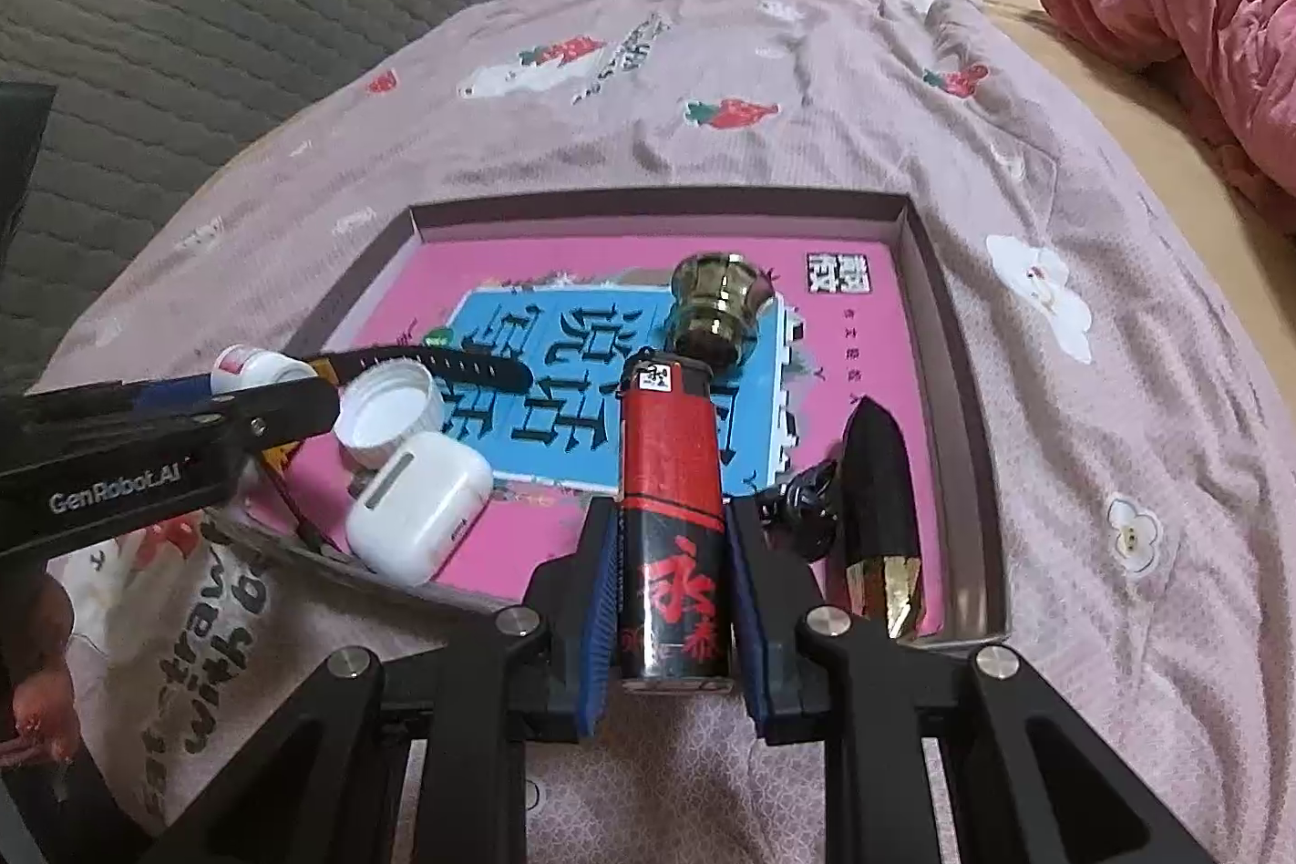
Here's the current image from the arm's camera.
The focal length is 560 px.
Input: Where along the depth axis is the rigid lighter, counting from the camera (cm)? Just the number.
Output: 10.9
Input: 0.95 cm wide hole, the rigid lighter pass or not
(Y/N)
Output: N.
